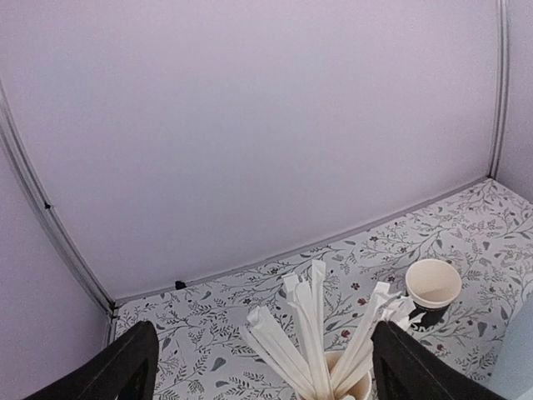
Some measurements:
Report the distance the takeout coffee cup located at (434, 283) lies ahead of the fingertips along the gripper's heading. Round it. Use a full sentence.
Depth-wise, along the approach, the takeout coffee cup located at (434, 283) lies in front of the fingers by 23 centimetres.
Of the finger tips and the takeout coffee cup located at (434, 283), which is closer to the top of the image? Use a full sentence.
The takeout coffee cup located at (434, 283) is nearer the top of the image than the finger tips.
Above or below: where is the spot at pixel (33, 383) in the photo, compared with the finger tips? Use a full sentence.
In the photo, the spot at pixel (33, 383) is below the finger tips.
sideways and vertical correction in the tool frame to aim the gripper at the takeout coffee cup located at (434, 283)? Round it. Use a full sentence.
In the end effector's frame, pointing the fingers straight at the takeout coffee cup located at (434, 283) calls for a shift of 27 centimetres to the right and 21 centimetres down.
